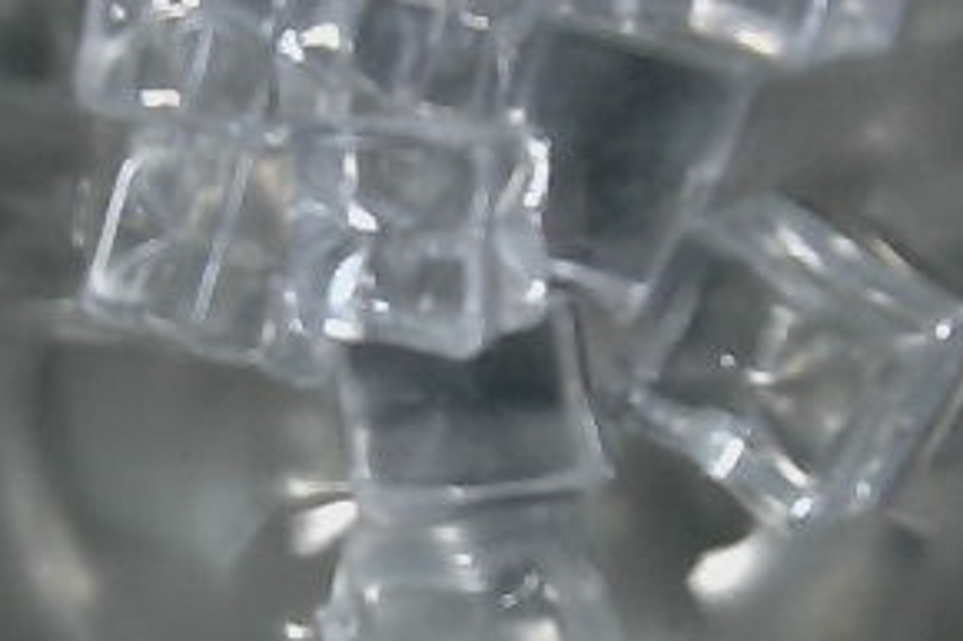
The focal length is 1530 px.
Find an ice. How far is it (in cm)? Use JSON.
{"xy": [795, 353], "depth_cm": 14.1}
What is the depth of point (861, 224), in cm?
14.6
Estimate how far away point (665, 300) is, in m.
0.142
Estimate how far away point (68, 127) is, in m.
0.141
